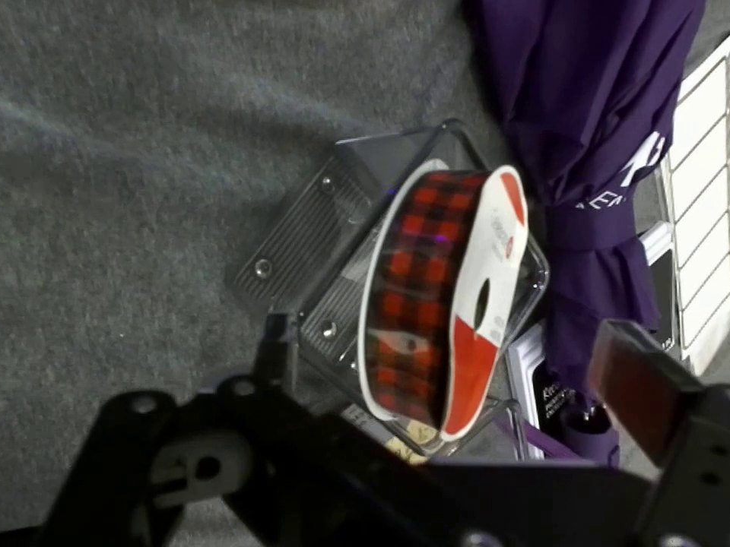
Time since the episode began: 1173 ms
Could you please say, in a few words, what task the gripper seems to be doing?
Picking up or placing a ribbon spool
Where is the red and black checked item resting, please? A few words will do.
In a clear plastic container
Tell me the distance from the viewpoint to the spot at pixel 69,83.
roughly 7.3 in
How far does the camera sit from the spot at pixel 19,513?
roughly 8.2 in
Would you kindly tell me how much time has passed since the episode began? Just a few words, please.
1173 ms
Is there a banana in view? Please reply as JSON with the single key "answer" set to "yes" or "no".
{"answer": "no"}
